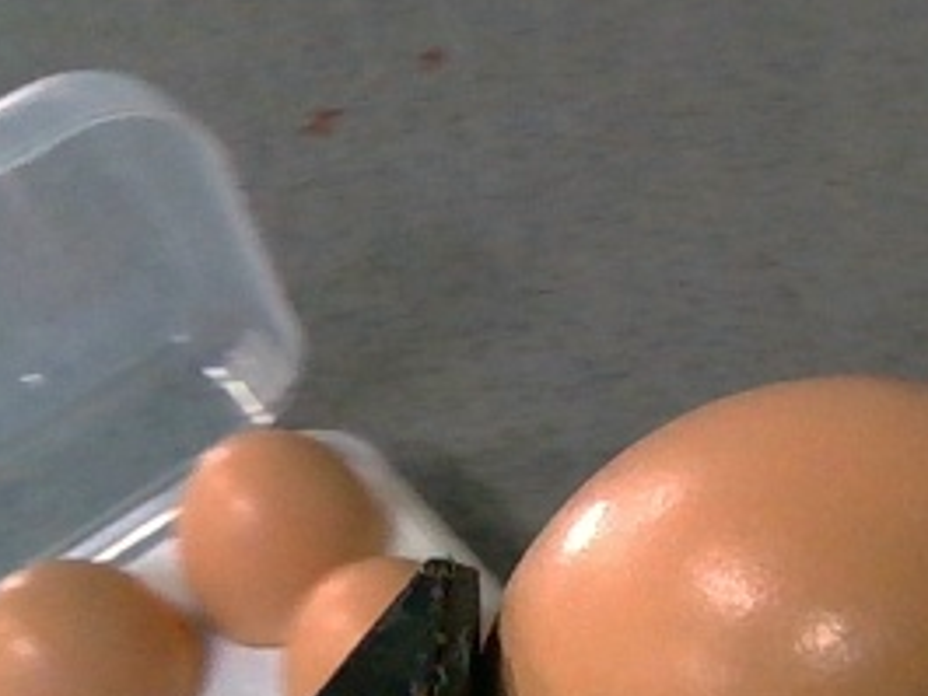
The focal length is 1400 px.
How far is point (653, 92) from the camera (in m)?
0.48
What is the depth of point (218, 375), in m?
0.32
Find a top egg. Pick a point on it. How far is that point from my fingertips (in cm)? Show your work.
Where the fingertips would meet: at (763, 600), depth ≈ 10.0 cm
Top egg: at (274, 512), depth ≈ 28.3 cm
Forward = object depth - fingertip depth = 28.3 - 10.0 = 18.3 cm
Right of the fingertips ≈ -8.5 cm
Down from the fingertips ≈ 2.3 cm
Total distance = √(forward² + right² + down²) = √(18.3² + (-8.5)² + 2.3²) = 20.3 cm
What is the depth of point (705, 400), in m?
0.37
